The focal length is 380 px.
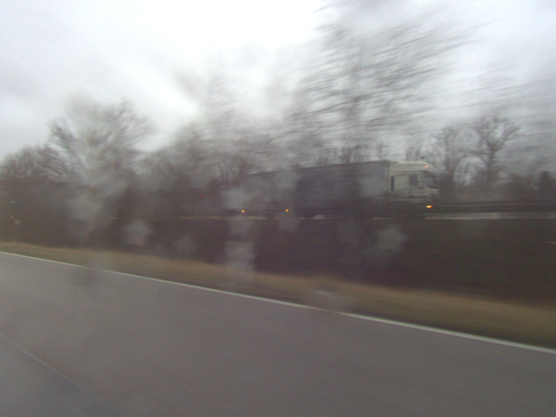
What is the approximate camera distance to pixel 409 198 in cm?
1048

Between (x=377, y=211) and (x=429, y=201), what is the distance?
1412 millimetres

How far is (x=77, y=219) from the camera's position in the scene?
26264 millimetres

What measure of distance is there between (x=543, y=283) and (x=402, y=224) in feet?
11.3

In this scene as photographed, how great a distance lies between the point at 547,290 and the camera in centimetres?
787

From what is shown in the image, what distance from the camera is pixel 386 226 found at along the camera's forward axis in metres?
10.5

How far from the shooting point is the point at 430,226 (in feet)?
33.2

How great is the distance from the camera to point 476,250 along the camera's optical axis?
30.0ft

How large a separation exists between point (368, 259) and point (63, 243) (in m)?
19.9

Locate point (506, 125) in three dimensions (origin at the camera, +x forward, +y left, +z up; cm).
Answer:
(1253, -740, 260)

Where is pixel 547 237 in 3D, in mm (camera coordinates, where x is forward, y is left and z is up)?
(8482, -5892, -630)

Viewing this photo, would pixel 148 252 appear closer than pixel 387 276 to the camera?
No

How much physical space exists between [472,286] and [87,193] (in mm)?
21584

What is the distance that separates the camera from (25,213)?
2766 cm

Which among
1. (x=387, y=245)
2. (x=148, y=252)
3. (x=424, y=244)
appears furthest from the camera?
(x=148, y=252)

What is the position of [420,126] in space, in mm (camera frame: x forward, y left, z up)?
(11134, -4118, 2311)

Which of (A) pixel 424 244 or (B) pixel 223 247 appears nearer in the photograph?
(A) pixel 424 244

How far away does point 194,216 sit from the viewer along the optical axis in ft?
46.9

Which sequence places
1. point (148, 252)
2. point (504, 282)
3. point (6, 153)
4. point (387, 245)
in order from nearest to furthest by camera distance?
point (504, 282)
point (387, 245)
point (148, 252)
point (6, 153)

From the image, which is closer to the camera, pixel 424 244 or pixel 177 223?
pixel 424 244

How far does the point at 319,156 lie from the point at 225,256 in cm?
481

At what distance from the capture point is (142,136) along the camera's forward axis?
3125 cm

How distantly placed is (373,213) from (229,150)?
5639 millimetres
